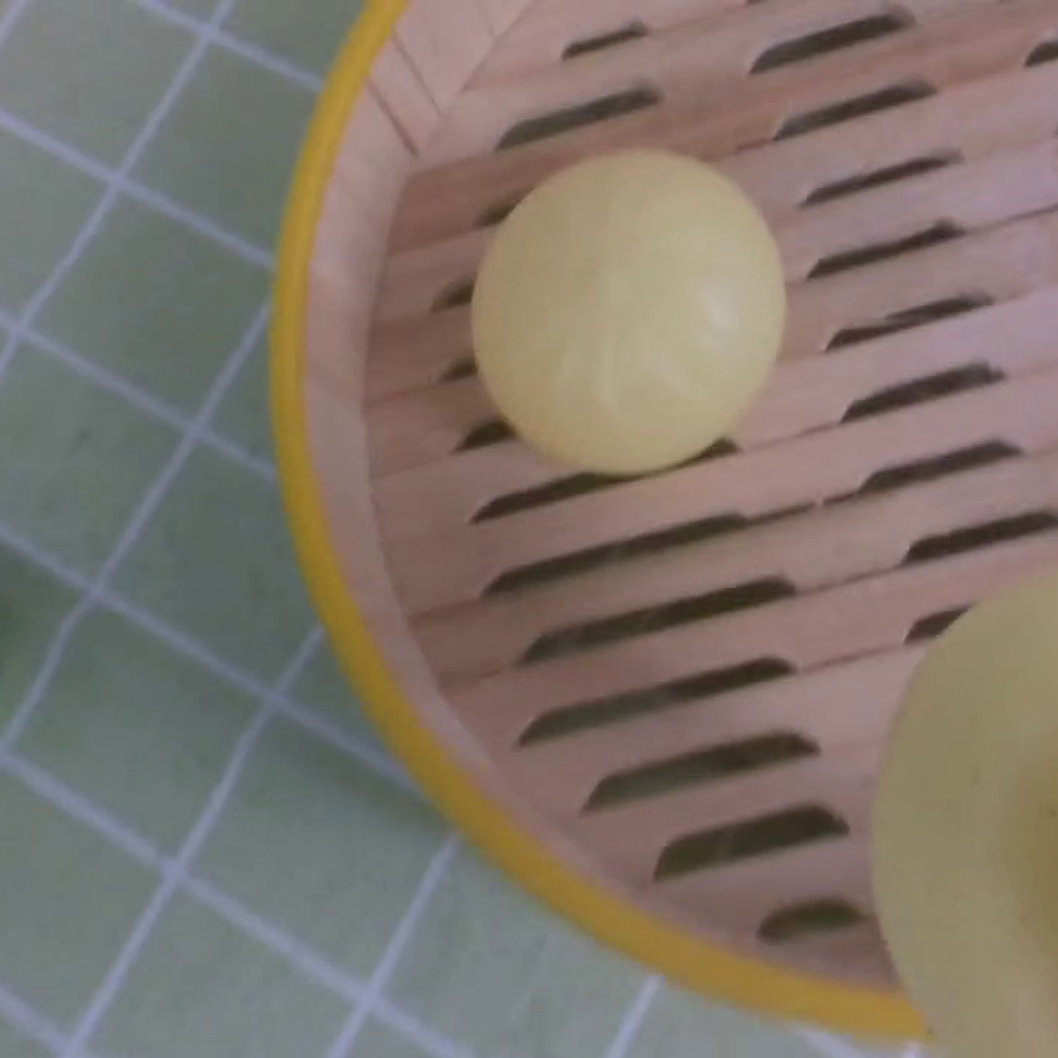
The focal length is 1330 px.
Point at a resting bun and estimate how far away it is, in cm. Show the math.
Position in the image: (629, 307)
Endpoints: (513, 429), (747, 195)
Size in the image = sqrt((747 - 513)**2 + (429 - 195)**2) = 331 px
Real size ~ 5.7 cm
Distance from the camera = focal length * real size / size in the image = 1330 * 5.7 / 331 = 22.9 cm
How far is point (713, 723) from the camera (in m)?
0.237
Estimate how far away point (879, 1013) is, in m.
0.193
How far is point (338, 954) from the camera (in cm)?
27.1
